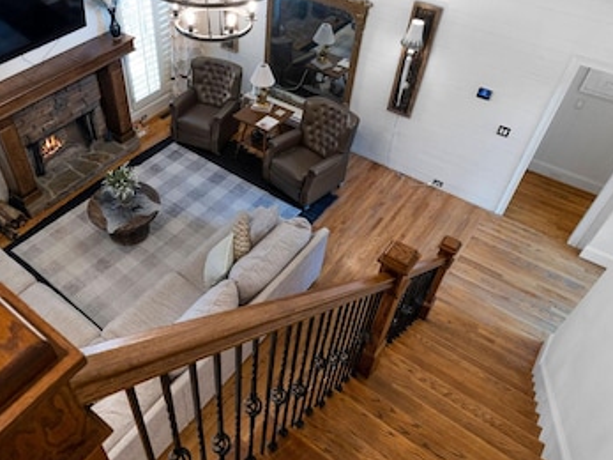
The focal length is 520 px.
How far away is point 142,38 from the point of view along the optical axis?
6.57m

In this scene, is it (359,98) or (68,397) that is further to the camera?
(359,98)

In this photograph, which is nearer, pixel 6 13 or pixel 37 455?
pixel 37 455

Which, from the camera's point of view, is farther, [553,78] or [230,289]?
[553,78]

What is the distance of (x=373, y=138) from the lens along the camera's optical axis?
6.70 m

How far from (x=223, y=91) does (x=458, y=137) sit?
2975 mm

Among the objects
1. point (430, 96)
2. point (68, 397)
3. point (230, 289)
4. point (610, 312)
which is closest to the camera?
point (68, 397)

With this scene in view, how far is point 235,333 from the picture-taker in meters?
1.25

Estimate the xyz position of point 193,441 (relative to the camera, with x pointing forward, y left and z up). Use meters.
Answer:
(3.72, 0.84, -1.53)

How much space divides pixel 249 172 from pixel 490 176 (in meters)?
2.76

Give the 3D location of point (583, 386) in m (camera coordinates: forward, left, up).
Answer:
(3.22, -1.51, -0.87)

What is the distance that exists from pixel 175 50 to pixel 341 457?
20.0 ft

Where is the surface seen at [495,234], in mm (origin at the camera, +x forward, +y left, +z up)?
(6167, -2028, -40)

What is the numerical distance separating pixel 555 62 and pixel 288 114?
2.94 metres

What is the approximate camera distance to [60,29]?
17.8ft

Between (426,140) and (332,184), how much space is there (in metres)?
1.18

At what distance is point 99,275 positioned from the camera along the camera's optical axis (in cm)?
514

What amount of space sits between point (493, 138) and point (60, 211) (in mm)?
4867

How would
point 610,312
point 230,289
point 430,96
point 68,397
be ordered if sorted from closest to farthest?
point 68,397
point 610,312
point 230,289
point 430,96

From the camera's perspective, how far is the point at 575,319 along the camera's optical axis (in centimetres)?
391

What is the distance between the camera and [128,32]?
249 inches

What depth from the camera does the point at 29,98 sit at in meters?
5.06

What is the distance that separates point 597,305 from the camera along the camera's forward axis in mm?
3601
